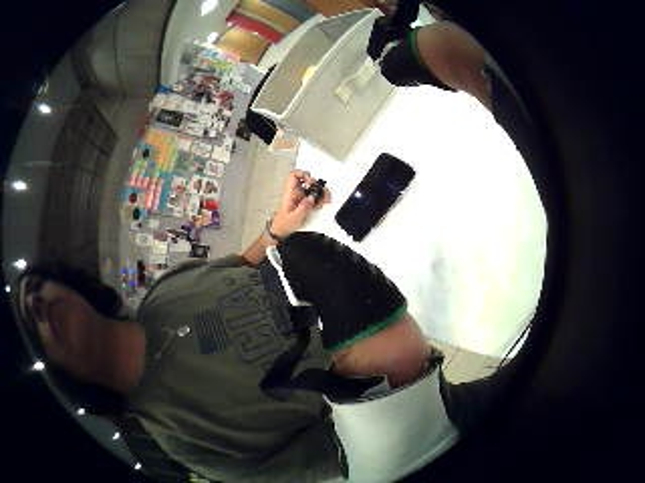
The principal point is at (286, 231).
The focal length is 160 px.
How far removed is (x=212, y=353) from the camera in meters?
0.163

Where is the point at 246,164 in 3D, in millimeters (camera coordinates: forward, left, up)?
(2622, 704, 1203)

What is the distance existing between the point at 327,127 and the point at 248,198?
101.25 inches

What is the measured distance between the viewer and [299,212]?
0.999 ft

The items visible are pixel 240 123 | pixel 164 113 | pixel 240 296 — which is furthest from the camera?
pixel 240 123

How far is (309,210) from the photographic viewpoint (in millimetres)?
303

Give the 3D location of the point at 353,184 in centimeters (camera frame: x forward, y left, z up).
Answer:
(27.6, -12.8, 8.9)

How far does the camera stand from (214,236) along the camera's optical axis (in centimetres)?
230.3

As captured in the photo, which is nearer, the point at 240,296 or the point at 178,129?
the point at 240,296

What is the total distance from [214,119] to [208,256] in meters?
2.291

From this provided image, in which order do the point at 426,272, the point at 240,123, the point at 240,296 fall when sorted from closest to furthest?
the point at 426,272
the point at 240,296
the point at 240,123

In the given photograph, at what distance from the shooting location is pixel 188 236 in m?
2.019

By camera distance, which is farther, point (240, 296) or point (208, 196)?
point (208, 196)

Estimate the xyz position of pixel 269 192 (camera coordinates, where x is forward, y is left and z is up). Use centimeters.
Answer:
(218.5, 24.4, 55.3)

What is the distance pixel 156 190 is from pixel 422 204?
8.263 feet

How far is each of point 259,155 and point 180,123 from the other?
142.4 cm

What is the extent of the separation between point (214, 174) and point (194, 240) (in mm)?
1078

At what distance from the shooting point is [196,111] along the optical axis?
1.892 m

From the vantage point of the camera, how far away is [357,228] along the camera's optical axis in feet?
0.811

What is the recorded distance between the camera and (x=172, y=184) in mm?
1823

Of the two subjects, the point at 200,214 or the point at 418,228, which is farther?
the point at 200,214

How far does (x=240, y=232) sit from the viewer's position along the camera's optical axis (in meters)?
2.625

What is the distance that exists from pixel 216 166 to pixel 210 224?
37.20 inches
